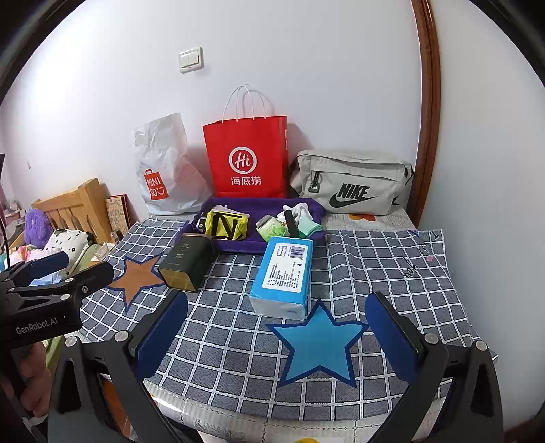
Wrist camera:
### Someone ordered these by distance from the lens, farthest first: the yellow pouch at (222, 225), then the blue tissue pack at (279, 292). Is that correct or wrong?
correct

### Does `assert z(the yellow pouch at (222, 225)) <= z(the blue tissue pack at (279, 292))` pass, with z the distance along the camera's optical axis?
no

